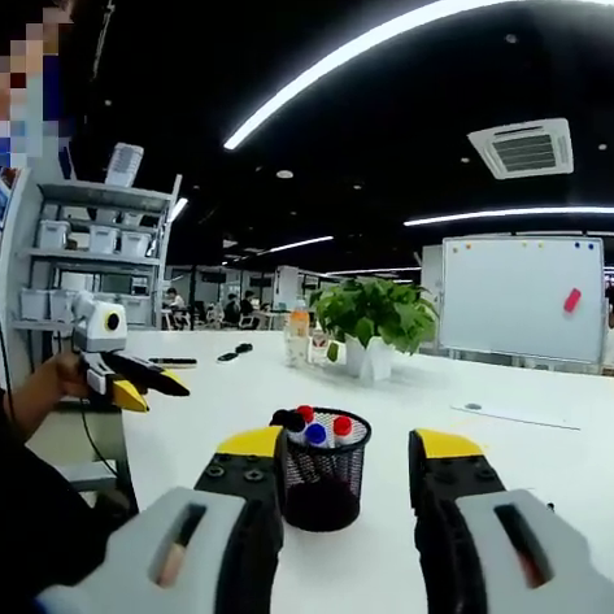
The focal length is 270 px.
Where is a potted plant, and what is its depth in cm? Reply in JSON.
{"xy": [377, 316], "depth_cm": 71.2}
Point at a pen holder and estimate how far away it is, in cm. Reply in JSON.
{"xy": [322, 483], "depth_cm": 18.7}
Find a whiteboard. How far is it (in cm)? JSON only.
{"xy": [506, 286], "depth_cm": 117.7}
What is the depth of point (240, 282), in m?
5.539
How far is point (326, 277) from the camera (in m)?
5.559
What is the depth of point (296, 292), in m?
5.508
